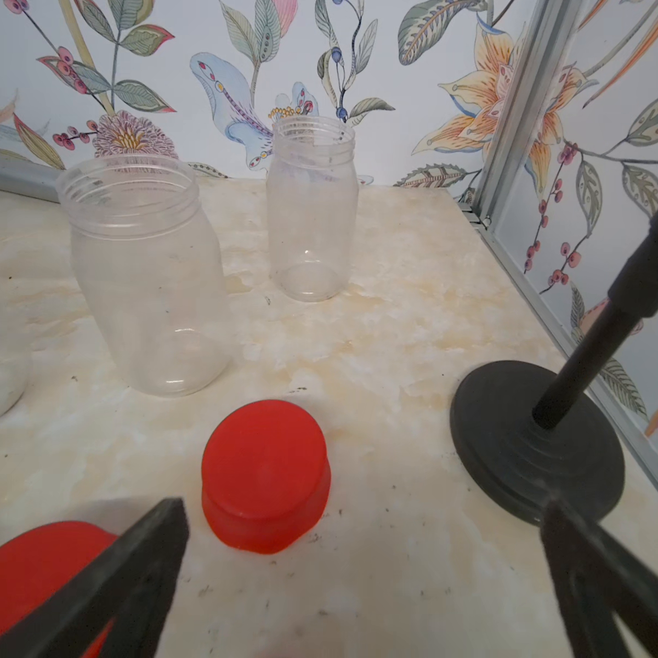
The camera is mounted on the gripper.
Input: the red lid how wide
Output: about 0.065 m
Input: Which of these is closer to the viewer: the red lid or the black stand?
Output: the red lid
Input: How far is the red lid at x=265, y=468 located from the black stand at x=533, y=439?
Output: about 0.170 m
